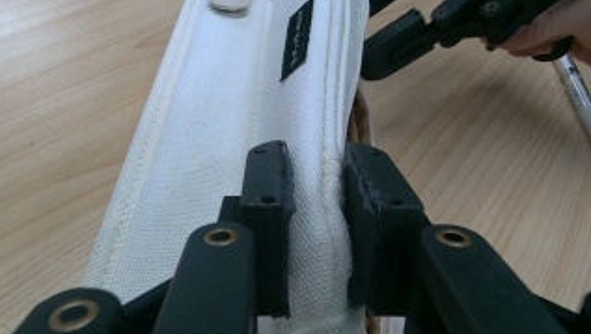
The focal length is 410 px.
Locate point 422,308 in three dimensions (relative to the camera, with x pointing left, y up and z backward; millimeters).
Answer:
(-25, -28, -78)

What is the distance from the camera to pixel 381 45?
206mm

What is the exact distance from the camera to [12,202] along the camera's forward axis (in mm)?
170

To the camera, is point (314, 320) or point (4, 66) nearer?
point (314, 320)

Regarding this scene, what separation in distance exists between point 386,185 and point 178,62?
0.170 meters

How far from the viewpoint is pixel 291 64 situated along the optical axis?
17.0 centimetres

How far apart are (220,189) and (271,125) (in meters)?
0.038

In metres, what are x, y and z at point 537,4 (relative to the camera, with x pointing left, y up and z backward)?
(-0.111, 0.074, -0.189)

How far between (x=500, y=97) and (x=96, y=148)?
0.267 m

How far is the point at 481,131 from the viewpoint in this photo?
26.8cm

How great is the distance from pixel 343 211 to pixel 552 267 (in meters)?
0.173

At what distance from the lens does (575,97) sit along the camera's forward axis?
0.308 metres

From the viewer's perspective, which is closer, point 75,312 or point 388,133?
point 75,312

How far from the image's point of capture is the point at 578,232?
9.25 inches

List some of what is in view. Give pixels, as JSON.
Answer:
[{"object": "pencil case", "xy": [267, 99]}]

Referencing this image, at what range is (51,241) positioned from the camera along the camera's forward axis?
0.538 ft

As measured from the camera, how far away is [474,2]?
0.193 m

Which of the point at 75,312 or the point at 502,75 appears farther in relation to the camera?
the point at 502,75
